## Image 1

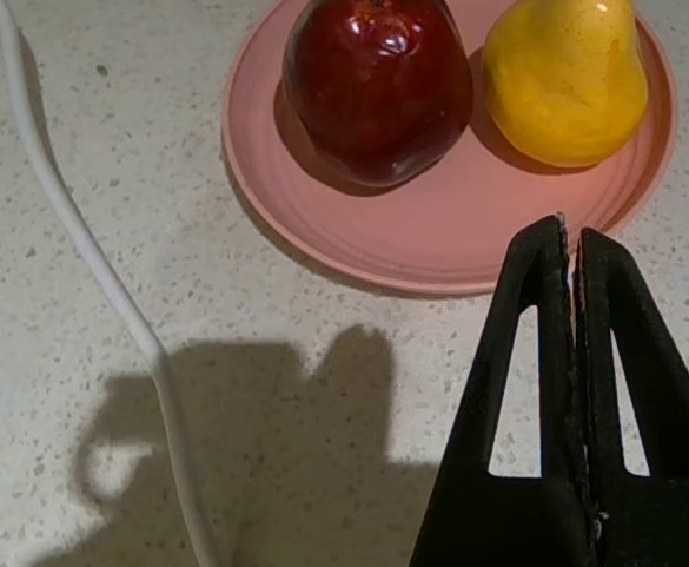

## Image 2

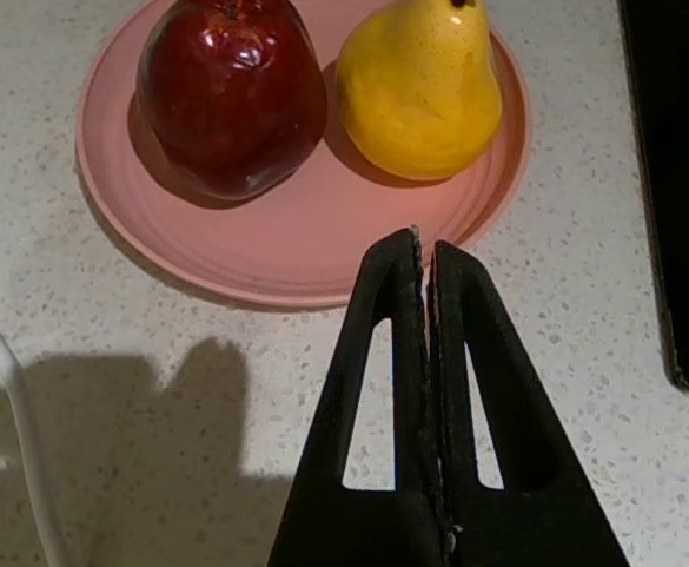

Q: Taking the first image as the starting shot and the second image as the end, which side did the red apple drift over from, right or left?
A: right
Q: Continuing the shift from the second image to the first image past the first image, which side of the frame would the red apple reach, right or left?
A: right
